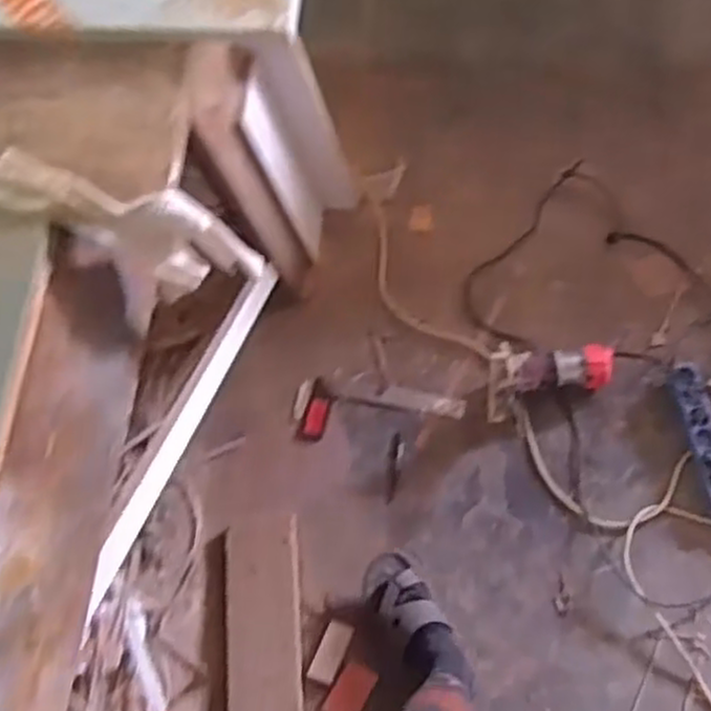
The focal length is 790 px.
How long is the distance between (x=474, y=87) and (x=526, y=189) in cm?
32.6

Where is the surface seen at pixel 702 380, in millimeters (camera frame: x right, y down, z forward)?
(685, 47, 1470)

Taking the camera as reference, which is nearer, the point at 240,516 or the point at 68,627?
the point at 68,627

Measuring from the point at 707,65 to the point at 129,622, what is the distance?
64.87 inches

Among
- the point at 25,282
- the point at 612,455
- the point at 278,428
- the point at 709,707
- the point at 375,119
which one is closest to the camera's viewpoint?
the point at 25,282

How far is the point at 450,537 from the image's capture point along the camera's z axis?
58.99 inches

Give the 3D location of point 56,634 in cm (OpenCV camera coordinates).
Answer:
(-31.3, 30.2, 88.7)

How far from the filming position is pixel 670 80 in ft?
5.64

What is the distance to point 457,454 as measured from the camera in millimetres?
1544

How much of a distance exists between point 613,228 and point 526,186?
214mm

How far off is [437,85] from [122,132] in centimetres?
117.6

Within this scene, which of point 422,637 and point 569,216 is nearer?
point 422,637

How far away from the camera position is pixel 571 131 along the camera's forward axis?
1753 mm

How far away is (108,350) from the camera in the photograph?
985 millimetres

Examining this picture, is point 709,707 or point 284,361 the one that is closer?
point 709,707

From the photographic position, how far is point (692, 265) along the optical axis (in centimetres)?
157.1

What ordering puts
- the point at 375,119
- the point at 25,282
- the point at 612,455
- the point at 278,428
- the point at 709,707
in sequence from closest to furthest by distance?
the point at 25,282 < the point at 709,707 < the point at 612,455 < the point at 278,428 < the point at 375,119

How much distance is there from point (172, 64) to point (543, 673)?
1134mm

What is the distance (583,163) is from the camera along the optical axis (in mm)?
1707

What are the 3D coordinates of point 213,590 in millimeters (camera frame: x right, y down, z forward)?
(-264, 456, 1549)

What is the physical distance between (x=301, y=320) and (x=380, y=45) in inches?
29.43

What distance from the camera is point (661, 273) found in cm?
159.2

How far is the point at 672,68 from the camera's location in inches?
68.46
